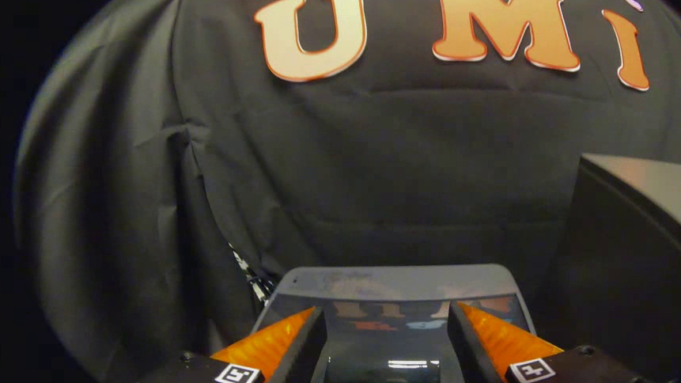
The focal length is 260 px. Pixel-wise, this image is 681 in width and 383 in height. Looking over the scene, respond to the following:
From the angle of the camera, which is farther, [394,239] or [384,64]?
[394,239]

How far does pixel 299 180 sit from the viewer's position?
71.4 cm

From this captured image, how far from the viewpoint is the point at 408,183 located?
1.976 feet

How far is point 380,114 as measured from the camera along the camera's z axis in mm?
551

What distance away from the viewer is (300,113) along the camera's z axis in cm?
62.2

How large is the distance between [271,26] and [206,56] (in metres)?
0.228

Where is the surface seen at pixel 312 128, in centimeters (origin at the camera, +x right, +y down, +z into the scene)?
(-7.7, -18.2, 63.0)

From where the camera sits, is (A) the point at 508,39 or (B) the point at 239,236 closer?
(A) the point at 508,39

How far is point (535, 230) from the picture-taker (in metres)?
0.525

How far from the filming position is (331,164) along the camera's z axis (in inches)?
25.85

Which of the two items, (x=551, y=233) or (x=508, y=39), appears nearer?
(x=508, y=39)

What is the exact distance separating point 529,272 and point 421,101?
2.134 feet

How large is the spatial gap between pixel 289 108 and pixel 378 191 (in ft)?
1.124

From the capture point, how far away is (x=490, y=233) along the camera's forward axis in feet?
1.903

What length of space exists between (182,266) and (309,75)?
0.686 meters

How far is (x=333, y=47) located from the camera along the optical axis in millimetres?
502

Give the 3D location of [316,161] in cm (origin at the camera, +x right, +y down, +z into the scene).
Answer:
(-6.4, -8.9, 66.9)

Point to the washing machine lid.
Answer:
(391, 377)
